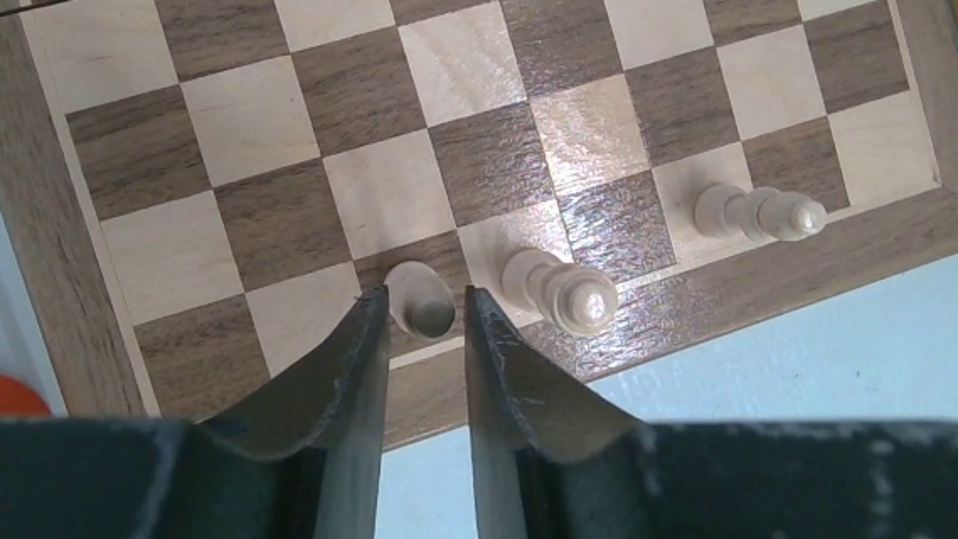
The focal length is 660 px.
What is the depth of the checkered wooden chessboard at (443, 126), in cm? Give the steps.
True size ~ 24.7 cm
Endpoints: (95, 219), (894, 6)
Size in pixels = sqrt((894 - 95)**2 + (219 - 6)**2) = 827 px
Depth = focal length * true size / size in pixels = 660 * 24.7 / 827 = 19.7 cm
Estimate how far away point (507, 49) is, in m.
0.189
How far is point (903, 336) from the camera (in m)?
0.235
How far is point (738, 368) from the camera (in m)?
0.227
